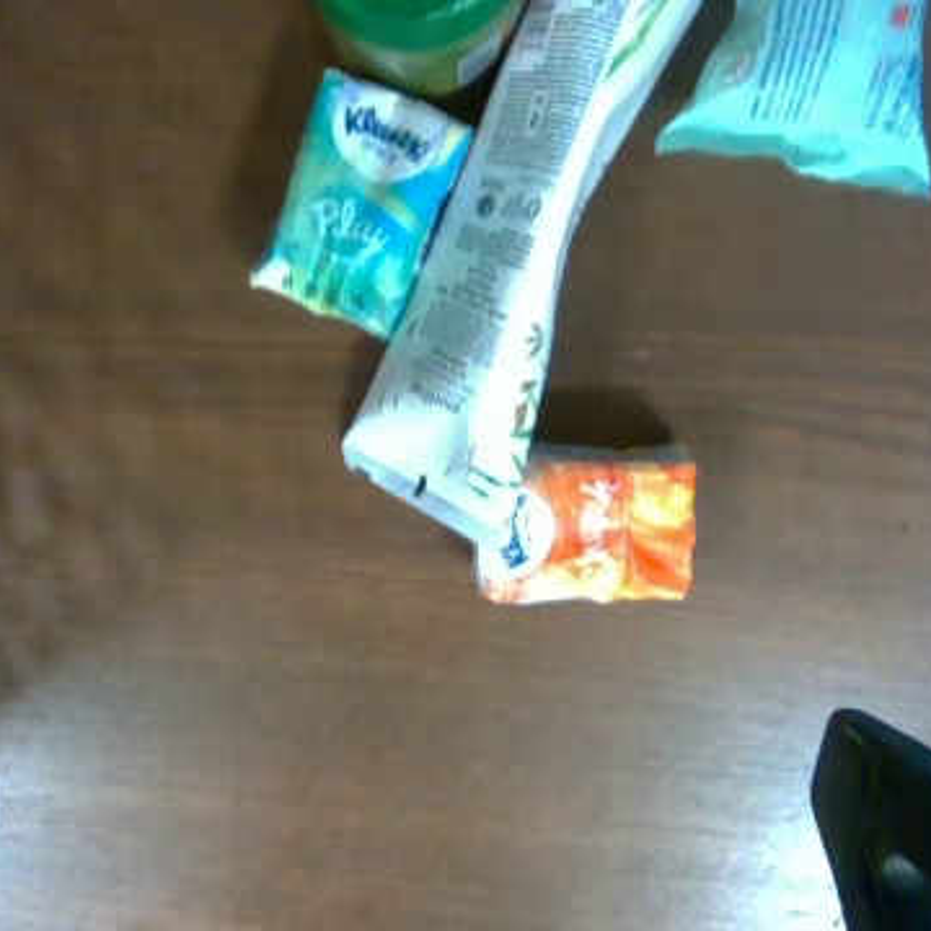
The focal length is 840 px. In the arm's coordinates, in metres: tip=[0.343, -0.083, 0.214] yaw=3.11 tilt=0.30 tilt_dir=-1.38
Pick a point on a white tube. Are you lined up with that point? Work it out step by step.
White tube: at (438, 440)
Where the gripper would land: (445, 477)
Offset right in the picture ≈ -0.002 m
Offset up in the picture ≈ 0.012 m
Picture right, in the arm's axes = (cos(yaw), sin(yaw)) = (cos(3.11), sin(3.11)) = (-1.000, 0.032)
Picture up, in the arm's axes = (-sin(yaw), cos(yaw)) = (-0.032, -1.000)
Move = offset right × picture right + offset up × picture up = -0.002 × (-1.000, 0.032) + 0.012 × (-0.032, -1.000) = (0.002, -0.012) m
Goal = tip + move = (0.343, -0.083) + (0.002, -0.012) = (0.345, -0.095) m
Distance to move = √(0.002² + (-0.012)²) = 0.012 m
Lined up (within 0.02 m)? 0.012 < 0.02, so yes
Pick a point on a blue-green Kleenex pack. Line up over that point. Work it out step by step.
Blue-green Kleenex pack: at (386, 146)
Where the gripper would land: (445, 477)
Offset right in the picture ≈ -0.020 m
Offset up in the picture ≈ 0.106 m
Picture right, in the arm's axes = (cos(yaw), sin(yaw)) = (cos(3.11), sin(3.11)) = (-1.000, 0.032)
Picture up, in the arm's axes = (-sin(yaw), cos(yaw)) = (-0.032, -1.000)
Move = offset right × picture right + offset up × picture up = -0.020 × (-1.000, 0.032) + 0.106 × (-0.032, -1.000) = (0.017, -0.107) m
Goal = tip + move = (0.343, -0.083) + (0.017, -0.107) = (0.360, -0.190) m
Distance to move = √(0.017² + (-0.107)²) = 0.108 m
Already lined up (within 0.02 m)? 0.108 ≥ 0.02, so no
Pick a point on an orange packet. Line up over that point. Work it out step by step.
Orange packet: at (598, 531)
Where the gripper would land: (445, 477)
Offset right in the picture ≈ 0.054 m
Offset up in the picture ≈ -0.019 m
Picture right, in the arm's axes = (cos(yaw), sin(yaw)) = (cos(3.11), sin(3.11)) = (-1.000, 0.032)
Picture up, in the arm's axes = (-sin(yaw), cos(yaw)) = (-0.032, -1.000)
Move = offset right × picture right + offset up × picture up = 0.054 × (-1.000, 0.032) + (-0.019) × (-0.032, -1.000) = (-0.053, 0.021) m
Goal = tip + move = (0.343, -0.083) + (-0.053, 0.021) = (0.290, -0.062) m
Distance to move = √((-0.053)² + 0.021²) = 0.057 m
Already lined up (within 0.02 m)? 0.057 ≥ 0.02, so no
